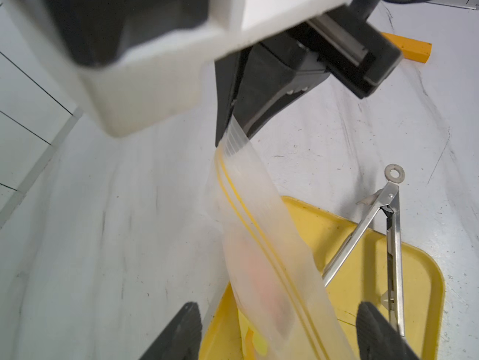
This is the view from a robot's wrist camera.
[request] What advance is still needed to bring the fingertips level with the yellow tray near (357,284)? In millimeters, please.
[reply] About 136 mm
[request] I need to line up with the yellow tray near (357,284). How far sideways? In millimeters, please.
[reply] 97 mm right
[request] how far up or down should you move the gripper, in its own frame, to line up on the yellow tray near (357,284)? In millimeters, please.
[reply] 146 mm down
